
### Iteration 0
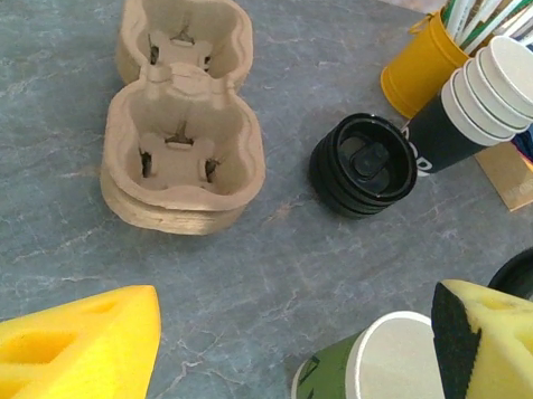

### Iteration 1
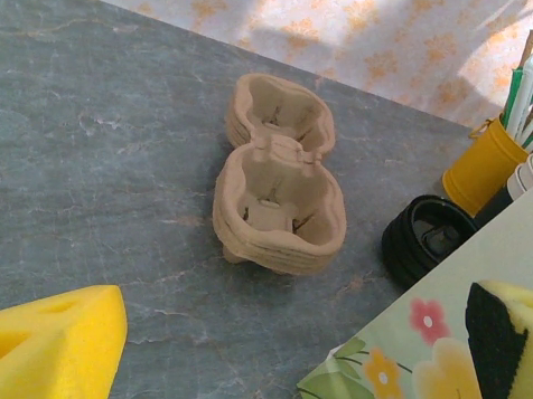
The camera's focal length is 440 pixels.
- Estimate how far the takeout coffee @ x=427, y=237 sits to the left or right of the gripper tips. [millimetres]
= right by 130
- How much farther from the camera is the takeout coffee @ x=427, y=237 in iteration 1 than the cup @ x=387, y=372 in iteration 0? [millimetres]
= 154
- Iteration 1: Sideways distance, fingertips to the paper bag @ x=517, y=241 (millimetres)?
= right by 93
